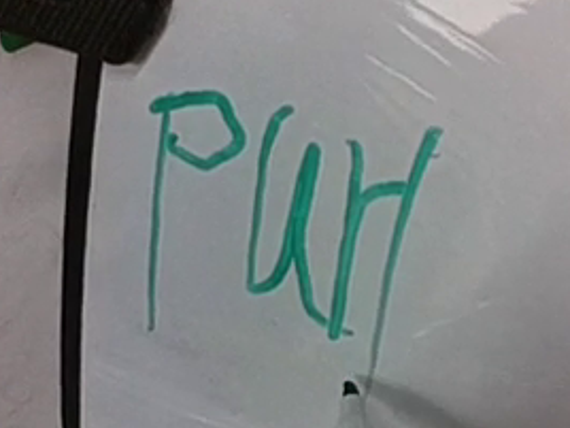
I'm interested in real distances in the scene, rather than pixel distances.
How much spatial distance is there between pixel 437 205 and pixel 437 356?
1.10 inches

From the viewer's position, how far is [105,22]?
0.421ft

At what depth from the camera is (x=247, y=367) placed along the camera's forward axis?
14.6 centimetres

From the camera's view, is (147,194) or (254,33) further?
(147,194)

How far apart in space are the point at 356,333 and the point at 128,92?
6.2 centimetres

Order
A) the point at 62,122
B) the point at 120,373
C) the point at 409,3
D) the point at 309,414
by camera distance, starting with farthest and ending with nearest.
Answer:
the point at 62,122
the point at 120,373
the point at 309,414
the point at 409,3

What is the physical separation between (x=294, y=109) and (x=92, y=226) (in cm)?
5.4

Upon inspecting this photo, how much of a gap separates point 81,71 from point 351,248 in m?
0.06

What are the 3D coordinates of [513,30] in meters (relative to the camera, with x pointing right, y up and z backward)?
(0.034, 0.028, -0.104)

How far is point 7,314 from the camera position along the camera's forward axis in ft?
0.80

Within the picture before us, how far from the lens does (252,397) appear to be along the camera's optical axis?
0.485ft

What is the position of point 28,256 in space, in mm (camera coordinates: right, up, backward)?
(-94, -14, -259)

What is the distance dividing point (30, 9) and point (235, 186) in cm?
5.2

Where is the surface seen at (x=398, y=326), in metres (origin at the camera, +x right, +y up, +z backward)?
(0.020, -0.020, -0.128)

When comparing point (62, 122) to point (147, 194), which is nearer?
point (147, 194)

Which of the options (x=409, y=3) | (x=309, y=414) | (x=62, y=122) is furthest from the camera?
(x=62, y=122)

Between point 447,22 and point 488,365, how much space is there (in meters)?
0.06

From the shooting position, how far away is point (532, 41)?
10.3 cm

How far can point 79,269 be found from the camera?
0.16 metres

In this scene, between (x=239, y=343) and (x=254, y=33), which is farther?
(x=239, y=343)

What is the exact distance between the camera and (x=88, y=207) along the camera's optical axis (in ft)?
0.49

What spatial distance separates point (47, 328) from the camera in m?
0.24

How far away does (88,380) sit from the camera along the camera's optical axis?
0.551 ft
